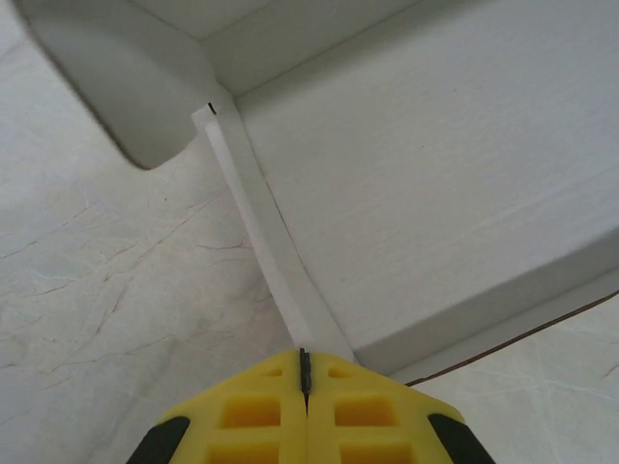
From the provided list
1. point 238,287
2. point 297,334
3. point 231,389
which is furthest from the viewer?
point 238,287

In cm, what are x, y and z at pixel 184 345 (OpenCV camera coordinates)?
(-4.0, 3.7, 12.5)

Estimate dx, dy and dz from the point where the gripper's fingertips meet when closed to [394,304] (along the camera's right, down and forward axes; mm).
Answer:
(29, -12, 32)

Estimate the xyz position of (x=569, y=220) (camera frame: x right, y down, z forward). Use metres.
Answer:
(0.091, -0.004, 0.130)

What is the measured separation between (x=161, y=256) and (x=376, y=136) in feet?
0.31

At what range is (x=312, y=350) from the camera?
108 mm

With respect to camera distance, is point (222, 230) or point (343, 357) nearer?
point (343, 357)

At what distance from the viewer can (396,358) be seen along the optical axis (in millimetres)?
119

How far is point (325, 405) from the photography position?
0.07 meters

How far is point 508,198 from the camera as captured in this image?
133 mm

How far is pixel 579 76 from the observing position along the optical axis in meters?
0.15

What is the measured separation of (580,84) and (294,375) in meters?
0.16

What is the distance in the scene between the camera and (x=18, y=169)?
159 millimetres

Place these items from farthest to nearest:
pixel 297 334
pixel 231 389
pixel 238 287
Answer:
pixel 238 287
pixel 297 334
pixel 231 389

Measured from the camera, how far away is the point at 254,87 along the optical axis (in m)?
0.16

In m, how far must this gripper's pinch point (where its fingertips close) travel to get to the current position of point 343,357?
0.03

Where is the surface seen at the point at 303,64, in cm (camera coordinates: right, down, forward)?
(0.0, -7.3, 16.3)

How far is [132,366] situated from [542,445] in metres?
0.13

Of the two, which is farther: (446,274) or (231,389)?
(446,274)

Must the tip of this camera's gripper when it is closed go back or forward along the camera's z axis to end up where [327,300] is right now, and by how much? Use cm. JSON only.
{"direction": "forward", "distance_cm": 3.5}

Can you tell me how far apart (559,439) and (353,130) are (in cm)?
12.1

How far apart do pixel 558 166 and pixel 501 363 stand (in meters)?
0.07

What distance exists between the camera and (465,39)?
15.8 centimetres

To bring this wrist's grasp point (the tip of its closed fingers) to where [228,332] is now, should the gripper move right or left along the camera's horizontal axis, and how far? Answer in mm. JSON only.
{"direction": "left", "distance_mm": 26}

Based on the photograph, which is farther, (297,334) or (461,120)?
(461,120)

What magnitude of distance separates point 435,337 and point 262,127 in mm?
103

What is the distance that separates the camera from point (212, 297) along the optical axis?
13.2 cm
